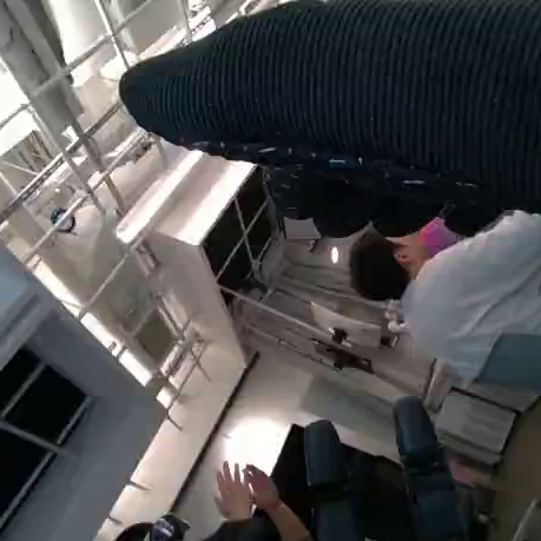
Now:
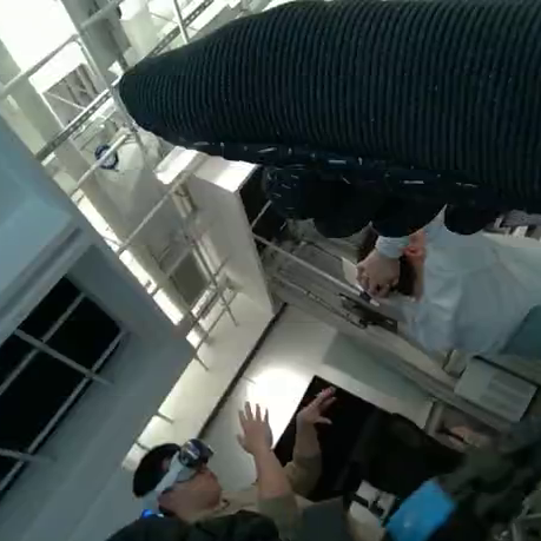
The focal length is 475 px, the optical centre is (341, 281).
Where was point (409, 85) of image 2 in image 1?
moved
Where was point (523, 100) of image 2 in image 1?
on the gripper
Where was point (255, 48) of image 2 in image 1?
on the gripper
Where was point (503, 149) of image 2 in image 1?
on the gripper
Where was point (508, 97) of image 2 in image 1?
on the gripper
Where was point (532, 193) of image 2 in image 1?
on the gripper
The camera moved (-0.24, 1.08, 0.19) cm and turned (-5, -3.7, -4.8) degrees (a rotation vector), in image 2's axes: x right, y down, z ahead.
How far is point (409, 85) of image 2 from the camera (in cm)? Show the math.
Same point in image 1: it moved, so can't triangulate
Estimated depth ≈ 8.8 cm
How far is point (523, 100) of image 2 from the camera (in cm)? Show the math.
Same point in image 1: it moves with the camera, so can't triangulate
Estimated depth ≈ 8.2 cm
